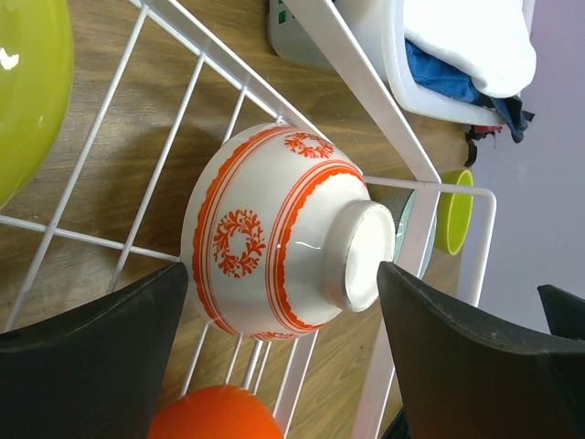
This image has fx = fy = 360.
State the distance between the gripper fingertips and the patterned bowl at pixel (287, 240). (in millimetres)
Something like 20 mm.
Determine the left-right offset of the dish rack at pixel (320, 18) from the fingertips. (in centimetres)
About 1.4 cm to the right.
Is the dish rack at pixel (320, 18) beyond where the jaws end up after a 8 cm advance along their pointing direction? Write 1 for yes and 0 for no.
0
